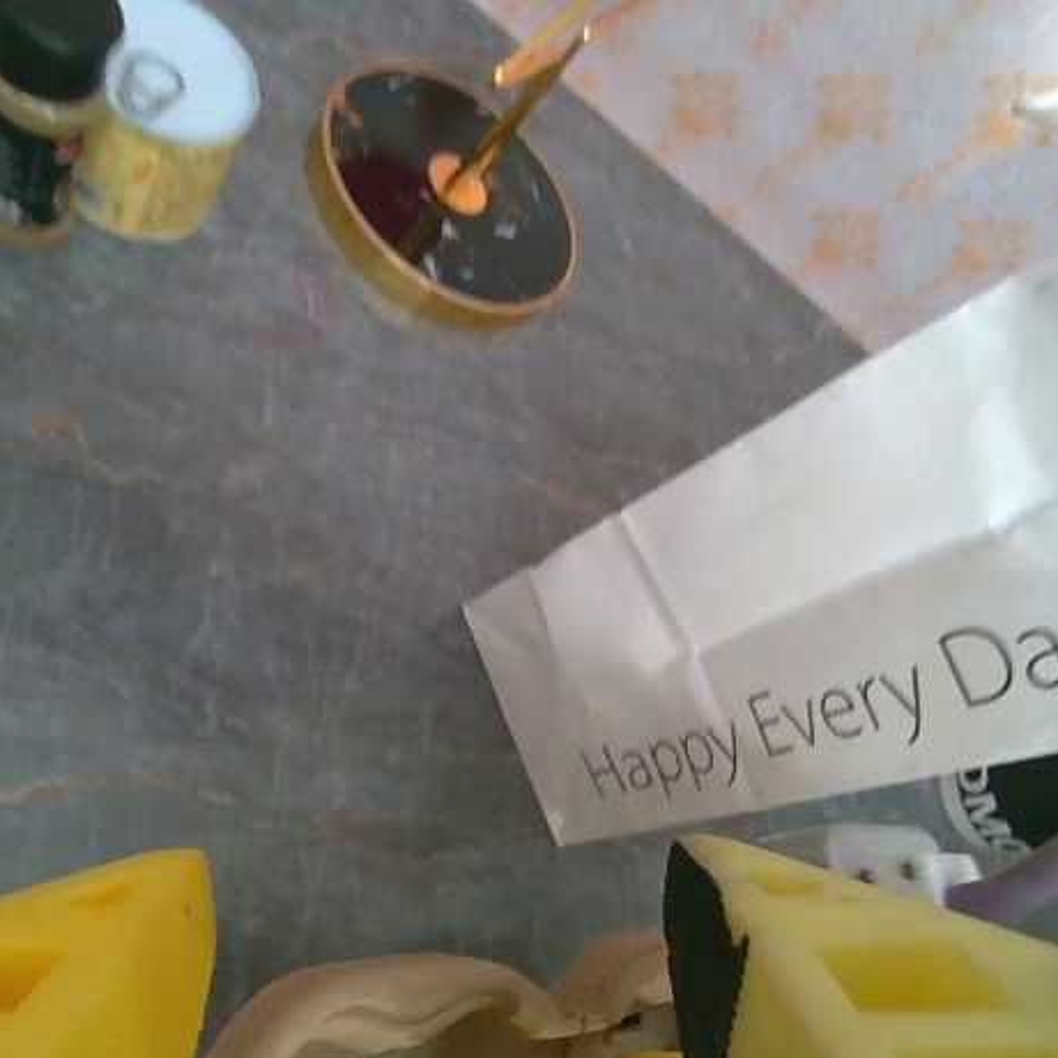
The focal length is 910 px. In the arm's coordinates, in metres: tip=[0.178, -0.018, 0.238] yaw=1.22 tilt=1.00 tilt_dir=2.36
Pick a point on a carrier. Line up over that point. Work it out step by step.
Carrier: at (392, 1036)
Where the gripper would land: (40, 935)
Offset right in the picture: about 0.074 m
Offset up in the picture: about -0.026 m
Picture right, in the arm's axes = (cos(yaw), sin(yaw)) = (cos(1.22), sin(1.22)) = (0.344, 0.939)
Picture up, in the arm's axes = (-sin(yaw), cos(yaw)) = (-0.939, 0.344)
Move = offset right * picture right + offset up * picture up = 0.074 * (0.344, 0.939) + (-0.026) * (-0.939, 0.344) = (0.050, 0.061) m
Goal = tip + move = (0.178, -0.018) + (0.050, 0.061) = (0.228, 0.043) m
Distance to move = sqrt(0.050^2 + 0.061^2) = 0.079 m
Lined up before the move (within 0.02 m)? 0.079 >= 0.02, so no
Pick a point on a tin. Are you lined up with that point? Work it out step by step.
Tin: at (175, 116)
Where the gripper would land: (40, 935)
Offset right in the picture: about -0.007 m (as if seen from straight overhead; perspective puts the point's pixel right of the landing spot)
Offset up in the picture: about 0.284 m
Picture right, in the arm's axes = (cos(yaw), sin(yaw)) = (cos(1.22), sin(1.22)) = (0.344, 0.939)
Picture up, in the arm's axes = (-sin(yaw), cos(yaw)) = (-0.939, 0.344)
Move = offset right * picture right + offset up * picture up = -0.007 * (0.344, 0.939) + 0.284 * (-0.939, 0.344) = (-0.269, 0.091) m
Goal = tip + move = (0.178, -0.018) + (-0.269, 0.091) = (-0.091, 0.073) m
Distance to move = sqrt((-0.269)^2 + 0.091^2) = 0.284 m
Lined up (within 0.02 m)? 0.284 >= 0.02, so no
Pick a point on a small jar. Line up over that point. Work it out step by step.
Small jar: at (35, 116)
Where the gripper would land: (40, 935)
Offset right in the picture: about -0.053 m
Offset up in the picture: about 0.246 m
Picture right, in the arm's axes = (cos(yaw), sin(yaw)) = (cos(1.22), sin(1.22)) = (0.344, 0.939)
Picture up, in the arm's axes = (-sin(yaw), cos(yaw)) = (-0.939, 0.344)
Move = offset right * picture right + offset up * picture up = -0.053 * (0.344, 0.939) + 0.246 * (-0.939, 0.344) = (-0.249, 0.035) m
Goal = tip + move = (0.178, -0.018) + (-0.249, 0.035) = (-0.071, 0.017) m
Distance to move = sqrt((-0.249)^2 + 0.035^2) = 0.251 m
Lined up before the move (within 0.02 m)? 0.251 >= 0.02, so no
